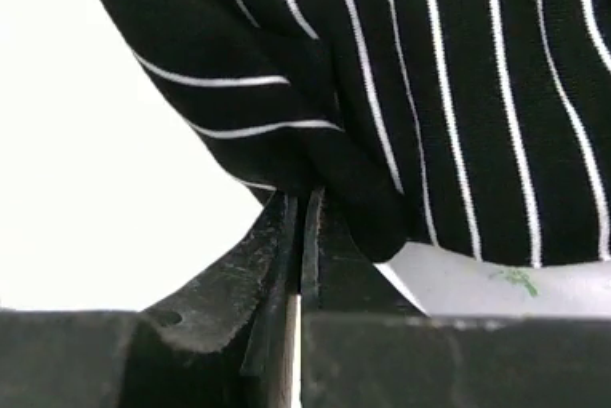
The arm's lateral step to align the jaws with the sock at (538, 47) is 4 centimeters right.
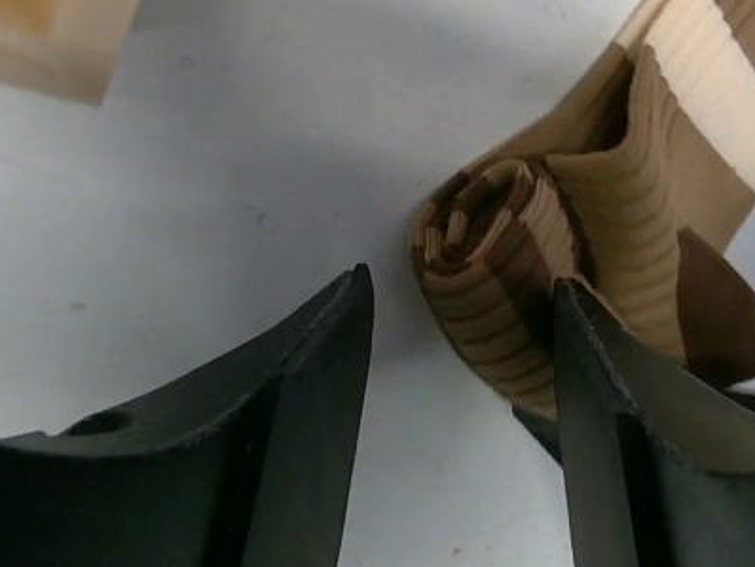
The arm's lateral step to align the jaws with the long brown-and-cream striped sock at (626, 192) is 4 centimeters right.
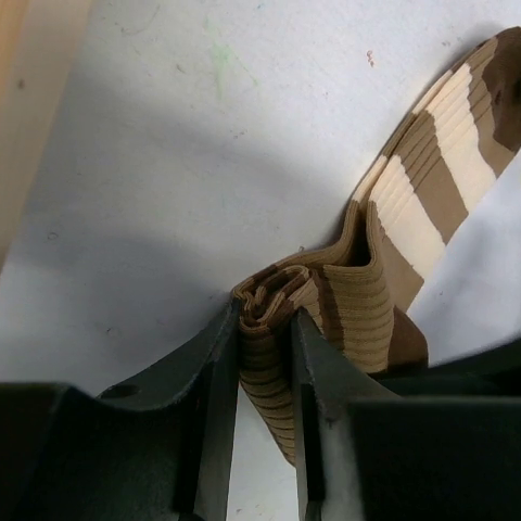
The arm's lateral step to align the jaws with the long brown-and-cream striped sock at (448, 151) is 8 centimeters right.
